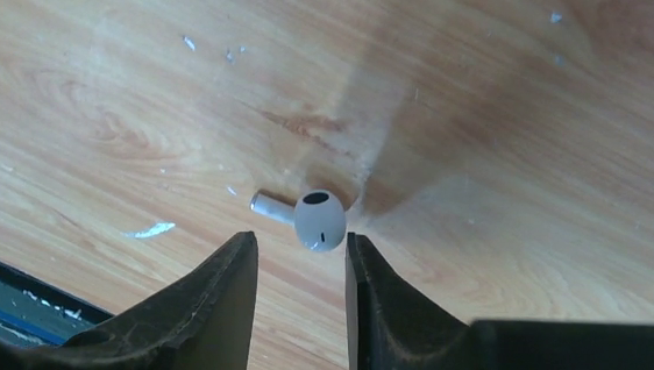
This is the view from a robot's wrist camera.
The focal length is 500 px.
How far is the spot at (89, 223) from where the picture was taken? Answer in inches. Leave out the unit.
=> 8.3
Distance of the spot at (455, 236) from the lens? Answer in inches. Leave out the unit.
=> 5.8
Tell me whether the spot at (69, 83) is closer to the camera than the spot at (578, 64).
=> No.
Which is closer to the camera if you compare the spot at (182, 68) and the spot at (466, 84)?
=> spot at (466, 84)
If you stretched a string from the spot at (578, 64) straight to the spot at (69, 83), how long would it be? Answer in inches. Leave out the unit.
=> 5.4
Depth of the spot at (265, 93) from the viewer? Answer in inches. Leave out the unit.
=> 5.1
What is the direct line distance between the spot at (182, 68) and the spot at (466, 84)? Answer in inches. Leave out the unit.
=> 2.8
